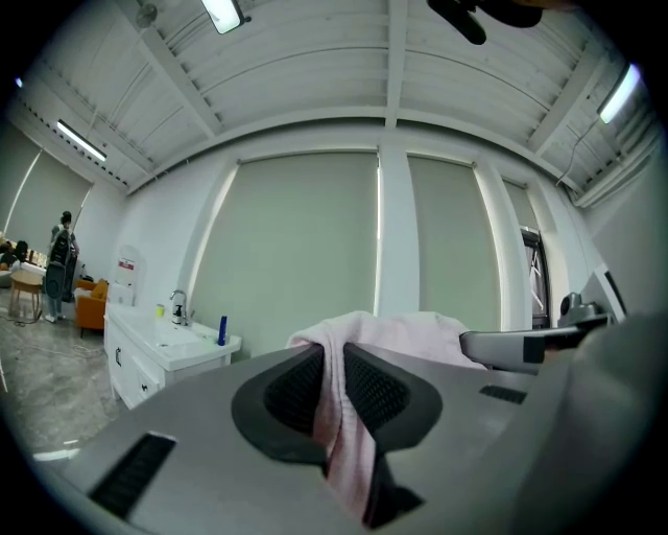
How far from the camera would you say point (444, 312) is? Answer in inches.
35.0 inches.
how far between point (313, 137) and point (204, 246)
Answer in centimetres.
147.5 centimetres.
